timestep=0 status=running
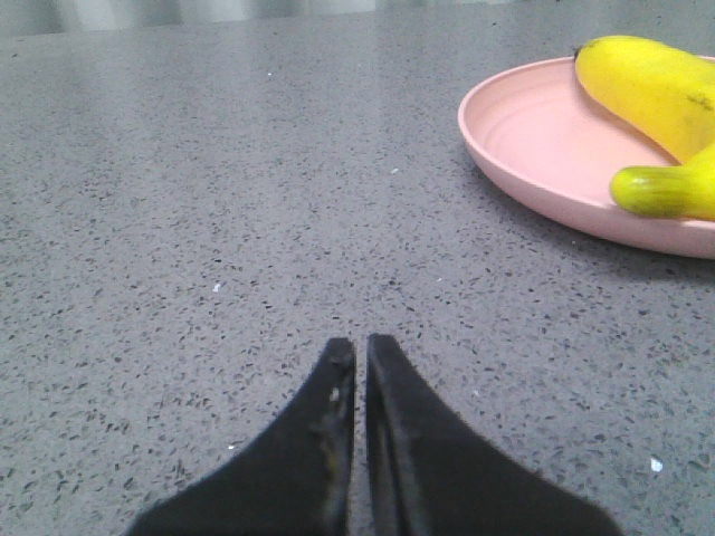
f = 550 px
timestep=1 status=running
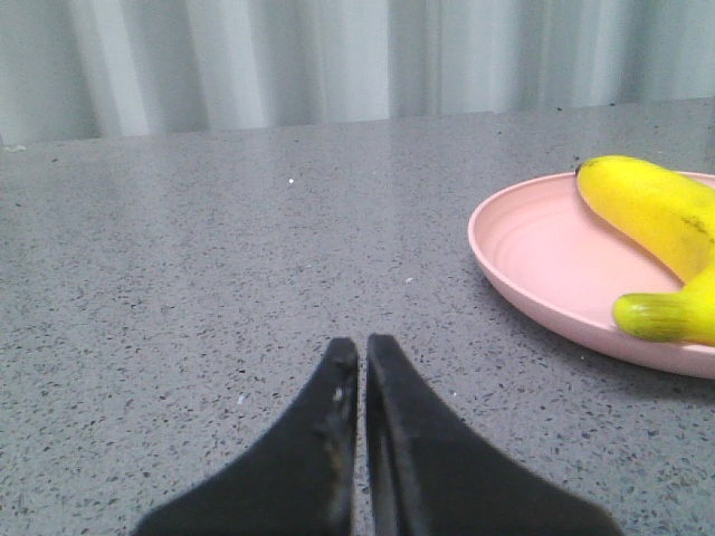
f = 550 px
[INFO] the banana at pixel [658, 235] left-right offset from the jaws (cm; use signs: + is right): 15.6
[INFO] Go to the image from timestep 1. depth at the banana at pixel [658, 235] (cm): 28.3
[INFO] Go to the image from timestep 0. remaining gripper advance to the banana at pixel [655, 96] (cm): 17.6
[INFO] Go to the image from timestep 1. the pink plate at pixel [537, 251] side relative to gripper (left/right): right
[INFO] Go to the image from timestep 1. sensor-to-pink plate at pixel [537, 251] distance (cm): 32.3
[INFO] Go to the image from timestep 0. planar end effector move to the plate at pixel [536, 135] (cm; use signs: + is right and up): [10.3, 2.1]
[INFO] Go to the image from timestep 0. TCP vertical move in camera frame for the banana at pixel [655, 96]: up
